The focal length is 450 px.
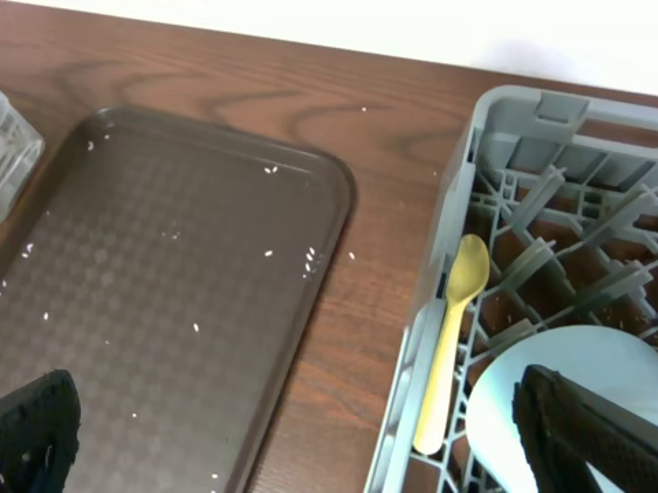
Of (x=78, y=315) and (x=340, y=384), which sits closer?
(x=340, y=384)

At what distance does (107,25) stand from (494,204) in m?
0.479

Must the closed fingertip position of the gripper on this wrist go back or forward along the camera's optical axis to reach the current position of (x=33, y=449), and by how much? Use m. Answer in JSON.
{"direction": "back", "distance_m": 0.019}

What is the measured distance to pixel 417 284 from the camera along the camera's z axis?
36.8cm

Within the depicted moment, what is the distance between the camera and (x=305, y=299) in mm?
367

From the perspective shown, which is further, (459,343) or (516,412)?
(459,343)

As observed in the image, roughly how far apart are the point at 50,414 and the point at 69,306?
34.5 centimetres

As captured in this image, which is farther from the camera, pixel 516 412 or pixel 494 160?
pixel 494 160

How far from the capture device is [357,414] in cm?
33.6

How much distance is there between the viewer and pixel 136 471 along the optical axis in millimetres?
324

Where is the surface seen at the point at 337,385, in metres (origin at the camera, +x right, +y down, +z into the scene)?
(0.006, 0.107, 0.345)

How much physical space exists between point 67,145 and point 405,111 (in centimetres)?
34.3

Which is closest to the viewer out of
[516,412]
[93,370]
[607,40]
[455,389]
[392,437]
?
[516,412]

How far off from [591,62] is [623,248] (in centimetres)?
17.0

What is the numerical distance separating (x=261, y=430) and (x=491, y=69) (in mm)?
392

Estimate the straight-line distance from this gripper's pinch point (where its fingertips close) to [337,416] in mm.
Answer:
260

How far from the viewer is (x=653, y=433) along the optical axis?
7.0 cm

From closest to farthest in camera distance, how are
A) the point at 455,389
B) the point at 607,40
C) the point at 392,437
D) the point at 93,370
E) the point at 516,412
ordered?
the point at 516,412 < the point at 392,437 < the point at 455,389 < the point at 93,370 < the point at 607,40

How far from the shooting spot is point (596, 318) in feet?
1.100

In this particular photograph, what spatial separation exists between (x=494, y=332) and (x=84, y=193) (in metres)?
0.391

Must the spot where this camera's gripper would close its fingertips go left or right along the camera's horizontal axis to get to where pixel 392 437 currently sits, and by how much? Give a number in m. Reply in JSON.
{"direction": "right", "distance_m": 0.043}

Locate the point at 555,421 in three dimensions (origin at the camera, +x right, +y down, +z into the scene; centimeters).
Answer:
(4.2, 3.2, 8.6)

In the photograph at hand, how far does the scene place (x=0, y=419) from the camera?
0.219 ft

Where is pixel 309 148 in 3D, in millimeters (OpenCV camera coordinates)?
(-20, -94, 425)

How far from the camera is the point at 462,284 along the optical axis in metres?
0.334

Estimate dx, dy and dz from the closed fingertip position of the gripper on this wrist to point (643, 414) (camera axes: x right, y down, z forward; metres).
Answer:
(0.155, 0.044, 0.126)

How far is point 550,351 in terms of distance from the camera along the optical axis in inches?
9.76
